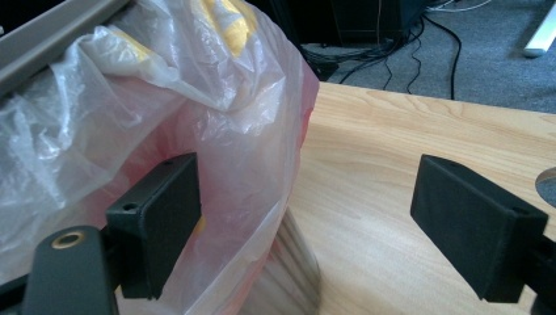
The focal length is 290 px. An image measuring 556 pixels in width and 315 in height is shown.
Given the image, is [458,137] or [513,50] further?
[513,50]

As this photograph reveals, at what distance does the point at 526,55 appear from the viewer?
112.6 centimetres

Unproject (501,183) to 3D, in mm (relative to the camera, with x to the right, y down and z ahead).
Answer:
(204, 24, 257)

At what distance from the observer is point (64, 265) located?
51mm

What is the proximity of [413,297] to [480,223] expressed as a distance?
7.59 inches

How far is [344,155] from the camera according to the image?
351 millimetres

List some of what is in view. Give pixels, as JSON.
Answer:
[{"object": "bag", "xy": [249, 118]}]

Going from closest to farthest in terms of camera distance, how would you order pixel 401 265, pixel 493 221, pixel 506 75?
1. pixel 493 221
2. pixel 401 265
3. pixel 506 75

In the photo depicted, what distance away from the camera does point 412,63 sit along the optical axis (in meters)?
1.375

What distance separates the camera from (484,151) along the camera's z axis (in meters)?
0.284

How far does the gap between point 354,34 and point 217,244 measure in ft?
5.264

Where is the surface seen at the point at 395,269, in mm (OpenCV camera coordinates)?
(102, 97, 245)

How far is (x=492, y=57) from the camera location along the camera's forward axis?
120.0cm

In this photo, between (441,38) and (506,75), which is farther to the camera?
(441,38)

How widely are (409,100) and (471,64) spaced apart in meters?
1.126

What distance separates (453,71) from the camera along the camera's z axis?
4.046 ft

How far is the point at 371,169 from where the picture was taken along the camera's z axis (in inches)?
12.67

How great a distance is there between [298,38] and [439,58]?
0.684m
